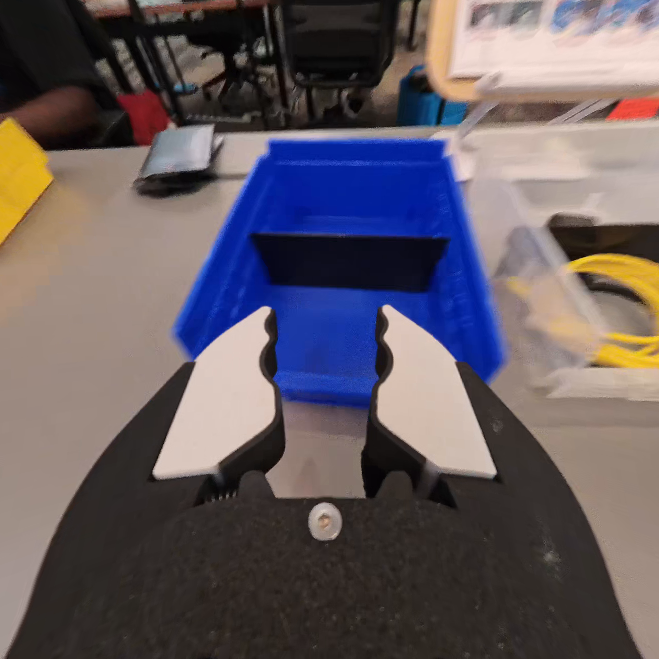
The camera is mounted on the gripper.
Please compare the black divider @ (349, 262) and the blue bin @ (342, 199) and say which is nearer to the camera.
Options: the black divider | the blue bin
the black divider

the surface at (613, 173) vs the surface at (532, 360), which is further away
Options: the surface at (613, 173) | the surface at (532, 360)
the surface at (613, 173)

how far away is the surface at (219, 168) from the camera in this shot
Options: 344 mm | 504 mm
504 mm

